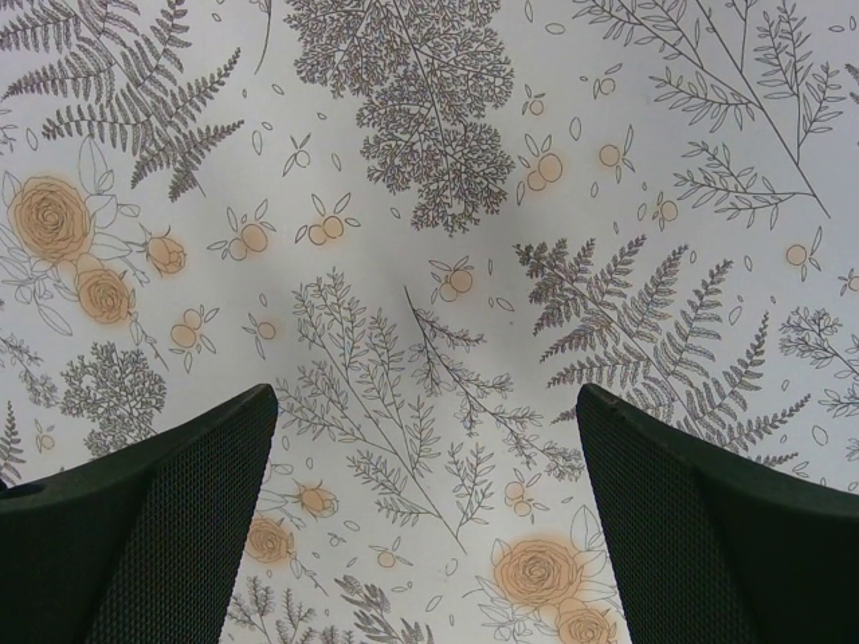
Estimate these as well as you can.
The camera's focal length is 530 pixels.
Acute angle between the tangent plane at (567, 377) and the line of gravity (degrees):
90 deg
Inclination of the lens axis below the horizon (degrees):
76 deg
